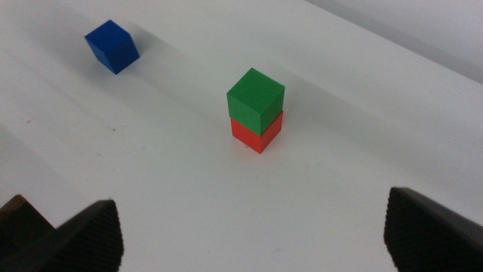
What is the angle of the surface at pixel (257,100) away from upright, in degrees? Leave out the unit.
80

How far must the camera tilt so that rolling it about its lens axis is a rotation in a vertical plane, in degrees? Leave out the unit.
61

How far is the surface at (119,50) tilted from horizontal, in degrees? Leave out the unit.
87

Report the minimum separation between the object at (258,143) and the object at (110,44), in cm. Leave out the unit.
20

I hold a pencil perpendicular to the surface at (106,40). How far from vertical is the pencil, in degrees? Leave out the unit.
2

